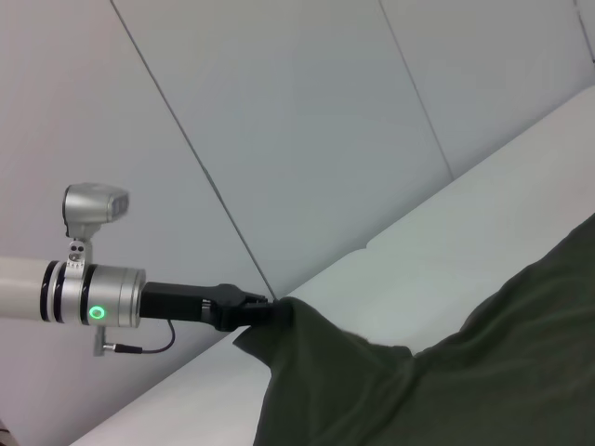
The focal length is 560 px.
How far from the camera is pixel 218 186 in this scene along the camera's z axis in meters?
0.82

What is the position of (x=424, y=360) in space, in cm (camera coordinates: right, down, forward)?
(11.0, 12.2, 51.1)

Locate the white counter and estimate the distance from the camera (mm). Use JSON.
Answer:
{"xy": [446, 252], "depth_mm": 726}

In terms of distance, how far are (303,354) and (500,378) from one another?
7.10 inches

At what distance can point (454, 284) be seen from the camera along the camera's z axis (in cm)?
63.8

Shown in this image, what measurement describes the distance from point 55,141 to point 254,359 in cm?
37.2

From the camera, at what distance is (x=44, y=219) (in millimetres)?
724

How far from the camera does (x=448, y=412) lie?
1.430 feet

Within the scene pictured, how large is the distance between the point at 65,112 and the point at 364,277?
0.45 meters

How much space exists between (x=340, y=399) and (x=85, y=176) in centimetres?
45.2

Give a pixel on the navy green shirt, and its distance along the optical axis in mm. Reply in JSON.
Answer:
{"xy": [446, 381], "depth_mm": 463}

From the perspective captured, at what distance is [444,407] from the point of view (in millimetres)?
441

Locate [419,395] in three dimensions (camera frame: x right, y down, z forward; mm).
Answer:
(96, 139, 464)

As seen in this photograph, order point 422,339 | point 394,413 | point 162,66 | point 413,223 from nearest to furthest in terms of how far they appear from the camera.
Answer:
point 394,413 → point 422,339 → point 162,66 → point 413,223

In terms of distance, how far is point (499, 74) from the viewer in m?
1.01

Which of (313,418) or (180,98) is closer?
(313,418)

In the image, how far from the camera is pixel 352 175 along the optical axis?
91.1 cm

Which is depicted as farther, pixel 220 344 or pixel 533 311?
pixel 220 344

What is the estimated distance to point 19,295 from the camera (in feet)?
1.59
